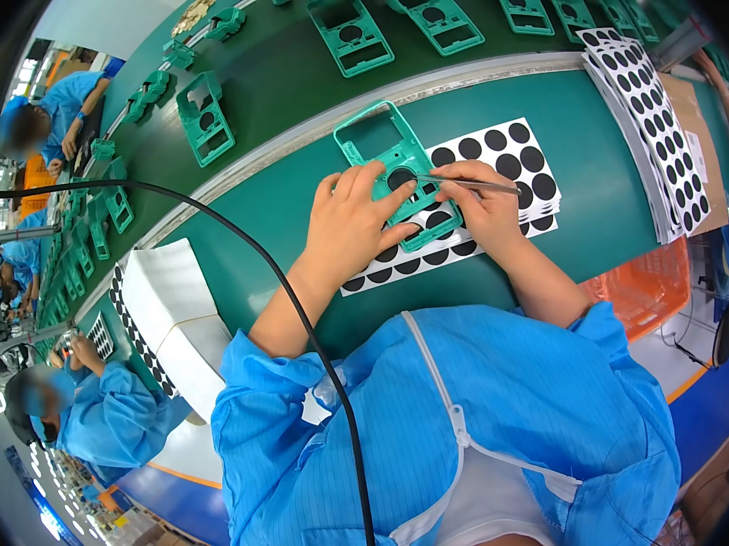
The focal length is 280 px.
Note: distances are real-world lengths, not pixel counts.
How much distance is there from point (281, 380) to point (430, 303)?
20.5cm

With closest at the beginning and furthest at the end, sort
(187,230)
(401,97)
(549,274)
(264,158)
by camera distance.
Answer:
(549,274) < (401,97) < (264,158) < (187,230)

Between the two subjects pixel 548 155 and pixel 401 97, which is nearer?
pixel 548 155

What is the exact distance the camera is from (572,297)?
25.6 cm

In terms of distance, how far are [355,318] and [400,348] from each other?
14.5 centimetres

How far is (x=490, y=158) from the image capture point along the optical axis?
302 mm

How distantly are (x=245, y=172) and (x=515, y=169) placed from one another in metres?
0.385

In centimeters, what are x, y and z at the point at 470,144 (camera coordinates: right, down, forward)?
(13.1, -16.1, 30.6)

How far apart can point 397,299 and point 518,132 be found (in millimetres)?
276

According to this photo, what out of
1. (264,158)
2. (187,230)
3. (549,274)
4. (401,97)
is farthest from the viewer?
(187,230)

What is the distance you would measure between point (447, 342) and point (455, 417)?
63 millimetres

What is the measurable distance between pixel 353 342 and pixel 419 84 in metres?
0.372

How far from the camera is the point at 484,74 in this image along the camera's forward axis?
29.2 cm

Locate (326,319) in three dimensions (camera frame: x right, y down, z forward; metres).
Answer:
(-0.052, 0.064, 0.385)

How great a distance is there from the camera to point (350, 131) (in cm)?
34.1

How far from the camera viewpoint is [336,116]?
348 mm

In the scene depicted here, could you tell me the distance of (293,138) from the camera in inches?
14.39

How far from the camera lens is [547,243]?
0.992ft

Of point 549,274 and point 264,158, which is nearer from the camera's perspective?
point 549,274

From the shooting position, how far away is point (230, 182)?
401 millimetres

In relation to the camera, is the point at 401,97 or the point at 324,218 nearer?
the point at 324,218

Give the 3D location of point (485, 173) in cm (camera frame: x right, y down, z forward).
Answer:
(11.0, -9.1, 22.8)

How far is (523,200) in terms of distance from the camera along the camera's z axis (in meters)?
0.299
